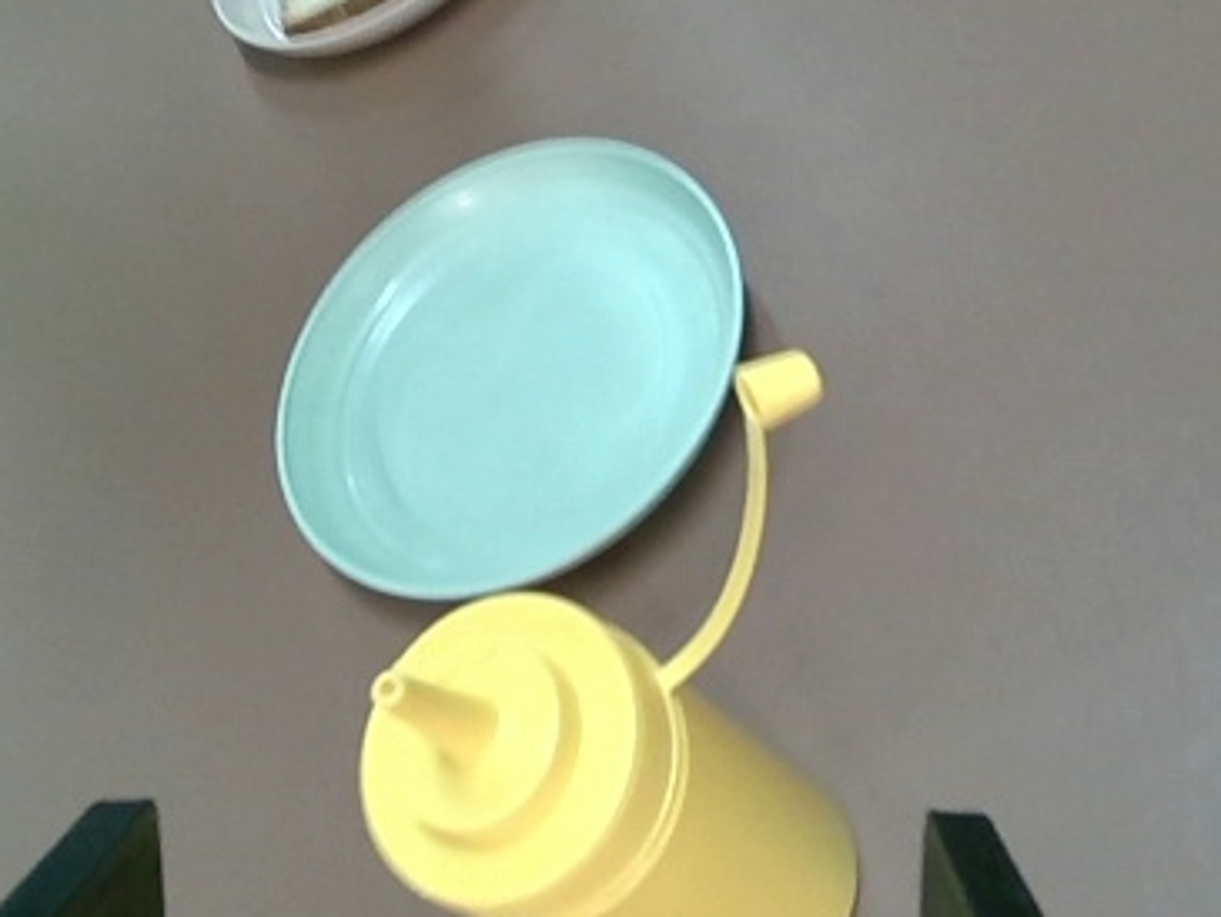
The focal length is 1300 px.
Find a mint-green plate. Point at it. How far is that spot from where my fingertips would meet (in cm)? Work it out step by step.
Where the fingertips would meet: pixel (555, 842), depth ≈ 16.4 cm
Mint-green plate: pixel (516, 356), depth ≈ 51.1 cm
Forward = object depth - fingertip depth = 51.1 - 16.4 = 34.7 cm
Right of the fingertips ≈ -3.8 cm
Down from the fingertips ≈ -6.5 cm
Straight-line distance = √(forward² + right² + down²) = √(34.7² + (-3.8)² + (-6.5)²) = 35.5 cm
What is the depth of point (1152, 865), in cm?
34.0
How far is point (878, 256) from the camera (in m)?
0.48
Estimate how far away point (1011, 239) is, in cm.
45.6
